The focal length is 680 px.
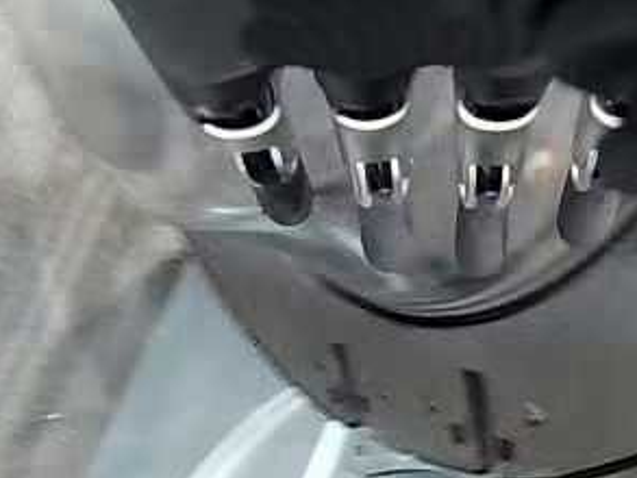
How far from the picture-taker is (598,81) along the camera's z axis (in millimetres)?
67

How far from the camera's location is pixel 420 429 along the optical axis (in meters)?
0.31

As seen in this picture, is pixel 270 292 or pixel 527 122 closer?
pixel 527 122

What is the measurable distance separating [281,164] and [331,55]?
0.07m

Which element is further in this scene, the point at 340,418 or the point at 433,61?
the point at 340,418

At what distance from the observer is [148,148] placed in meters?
0.28

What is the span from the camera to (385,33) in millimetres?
85

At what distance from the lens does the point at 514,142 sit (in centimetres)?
14.3

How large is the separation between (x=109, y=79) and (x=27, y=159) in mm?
362

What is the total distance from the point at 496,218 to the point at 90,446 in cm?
58.6

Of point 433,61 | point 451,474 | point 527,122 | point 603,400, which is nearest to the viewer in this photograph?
point 433,61

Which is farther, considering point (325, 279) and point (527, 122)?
point (325, 279)

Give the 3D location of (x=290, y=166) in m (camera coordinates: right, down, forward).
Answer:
(-0.006, -0.016, 0.166)

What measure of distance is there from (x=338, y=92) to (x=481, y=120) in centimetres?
2.9

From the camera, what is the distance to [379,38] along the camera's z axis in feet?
0.28

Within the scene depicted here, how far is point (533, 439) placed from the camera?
0.25 meters

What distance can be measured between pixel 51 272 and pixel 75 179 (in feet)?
0.27

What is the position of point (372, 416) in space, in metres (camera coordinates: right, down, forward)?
(0.027, 0.091, 0.341)

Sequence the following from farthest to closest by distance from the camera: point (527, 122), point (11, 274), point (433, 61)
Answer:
point (11, 274) > point (527, 122) > point (433, 61)

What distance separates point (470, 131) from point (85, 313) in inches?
21.91

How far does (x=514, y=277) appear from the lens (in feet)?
0.80

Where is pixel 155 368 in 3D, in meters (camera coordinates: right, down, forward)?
(-0.153, 0.126, 0.678)

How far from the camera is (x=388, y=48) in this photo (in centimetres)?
8.7
